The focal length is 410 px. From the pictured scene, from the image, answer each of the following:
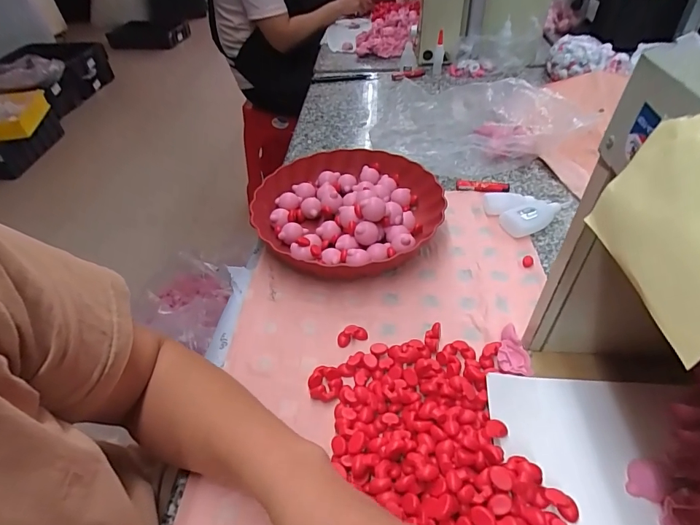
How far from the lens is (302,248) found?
47.4cm

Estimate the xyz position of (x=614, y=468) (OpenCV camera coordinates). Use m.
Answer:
(0.201, 0.157, 0.309)

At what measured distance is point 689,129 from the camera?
174 millimetres

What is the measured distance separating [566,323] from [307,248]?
0.28 meters

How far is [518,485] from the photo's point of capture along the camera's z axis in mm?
292

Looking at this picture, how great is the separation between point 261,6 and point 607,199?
1.40m

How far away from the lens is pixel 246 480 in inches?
10.65

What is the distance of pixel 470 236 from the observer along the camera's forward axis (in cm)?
52.9

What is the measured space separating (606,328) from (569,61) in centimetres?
68.0

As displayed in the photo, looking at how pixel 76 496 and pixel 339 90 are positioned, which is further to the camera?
pixel 339 90

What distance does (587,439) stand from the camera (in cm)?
32.4

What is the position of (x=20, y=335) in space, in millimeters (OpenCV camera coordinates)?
(-173, 38, 213)

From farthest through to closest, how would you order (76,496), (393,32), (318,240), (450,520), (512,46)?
(393,32) → (512,46) → (318,240) → (450,520) → (76,496)

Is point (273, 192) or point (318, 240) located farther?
point (273, 192)

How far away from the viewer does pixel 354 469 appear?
1.046ft

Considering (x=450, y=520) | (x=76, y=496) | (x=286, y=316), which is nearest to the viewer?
(x=76, y=496)

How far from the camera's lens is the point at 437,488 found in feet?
0.98

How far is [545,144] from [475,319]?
0.33 metres

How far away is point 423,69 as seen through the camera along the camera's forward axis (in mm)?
938

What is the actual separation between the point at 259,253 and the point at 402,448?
1.025 feet

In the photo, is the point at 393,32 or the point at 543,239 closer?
the point at 543,239

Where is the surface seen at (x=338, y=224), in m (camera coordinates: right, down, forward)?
(-0.015, -0.050, 0.526)

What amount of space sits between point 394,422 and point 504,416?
3.60 inches
